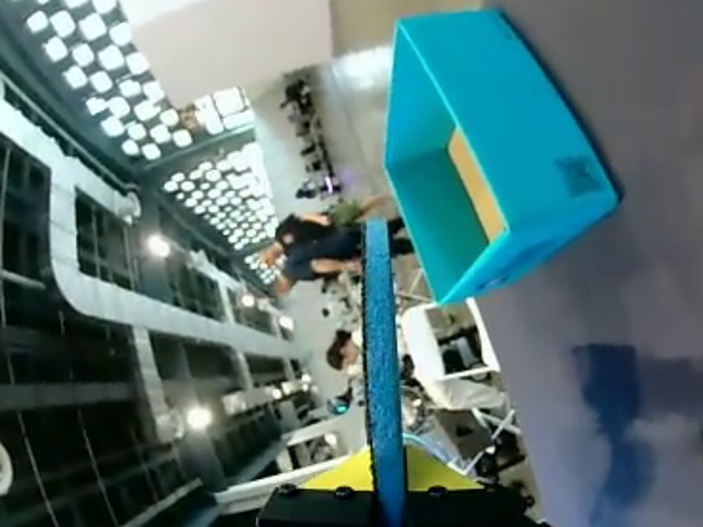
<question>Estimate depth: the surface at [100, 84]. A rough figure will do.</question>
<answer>Looks like 525cm.</answer>
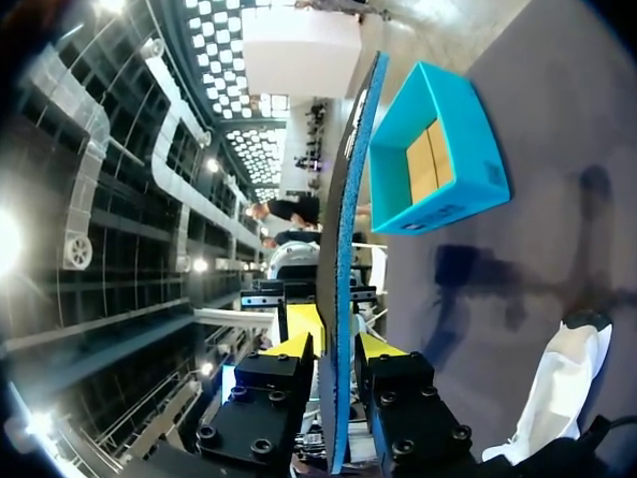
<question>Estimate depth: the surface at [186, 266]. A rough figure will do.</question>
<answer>Looks like 580cm.</answer>
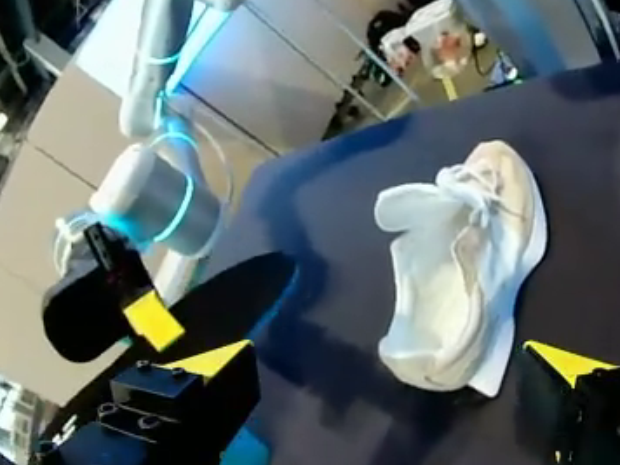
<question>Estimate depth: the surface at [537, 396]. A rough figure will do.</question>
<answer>Looks like 8cm.</answer>
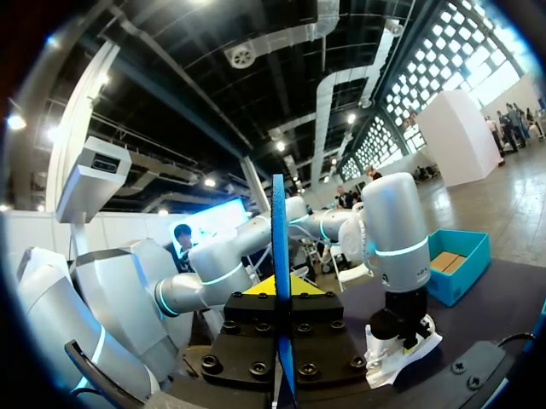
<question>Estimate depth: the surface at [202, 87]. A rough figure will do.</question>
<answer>Looks like 345cm.</answer>
